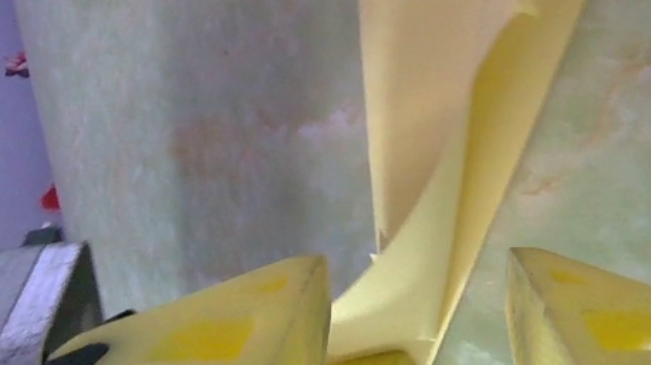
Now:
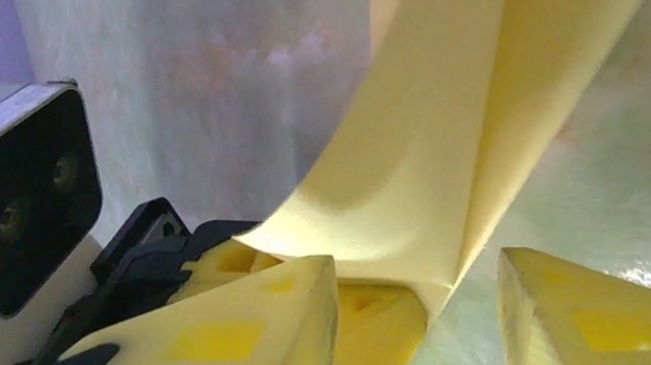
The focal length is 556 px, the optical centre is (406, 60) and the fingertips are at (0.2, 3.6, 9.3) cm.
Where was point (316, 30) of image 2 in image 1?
[343, 108]
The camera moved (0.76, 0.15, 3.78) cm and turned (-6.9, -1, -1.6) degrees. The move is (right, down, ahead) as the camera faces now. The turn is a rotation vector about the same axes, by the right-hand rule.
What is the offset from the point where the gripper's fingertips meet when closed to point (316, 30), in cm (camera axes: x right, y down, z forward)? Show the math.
Match in image 1: (343, 108)
Lens distortion: small
Corrected for the turn = (343, 108) rotated by (6.9, 1, 1.6) degrees = (353, 39)
Disparity in x = 353 - 316 = 37 px
Pixels from centre = 353 - 406 = -53 px
Depth = (focal length * move right - pixels from centre * move ahead) / disparity = (556 * 0.76 - (-53) * 3.78) / 37 = (422.56 - (-200.34)) / 37 = 622.9 / 37 = 16.8 cm
Right of the camera = (x - centre x) * depth / focal length = (316 - 406) * 16.8 / 556 = -2.7 cm
Down from the camera = (y - centre y) * depth / focal length = (30 - 60) * 16.8 / 556 = -0.9 cm
Offset = (right, down, depth) - fingertips = (-2.7, -0.9, 16.8) - (0.2, 3.6, 9.3) = (-2.9, -4.5, 7.5) cm
If I closed now, would that point be between the fingertips? no
